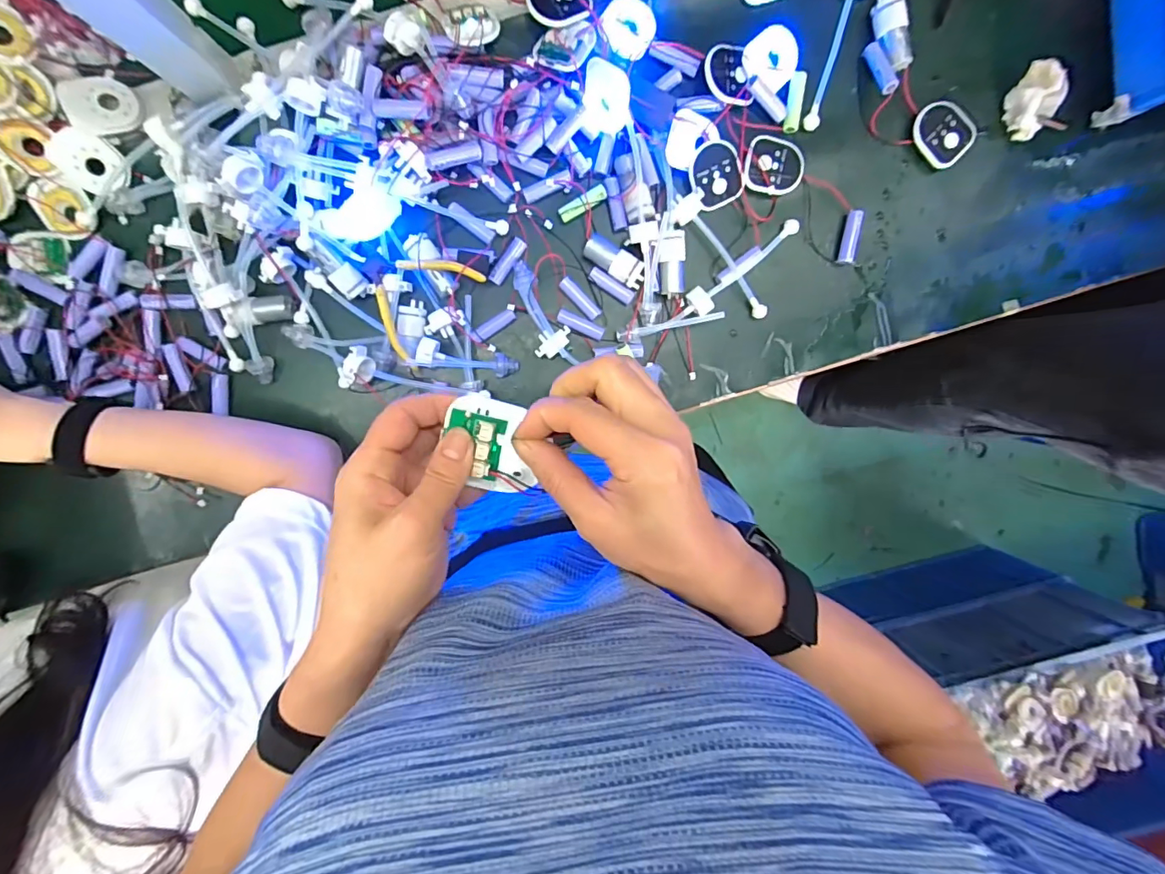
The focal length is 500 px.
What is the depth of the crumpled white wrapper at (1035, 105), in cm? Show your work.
Endpoints: (1065, 67), (1009, 138)
Real span: about 9.0 cm
Span in the image = sqrt((1065 - 1009)^2 + (138 - 67)^2) = 90 px
Distance from the camera = focal length * real span / span in the image = 500 * 9.0 / 90 = 50.0 cm
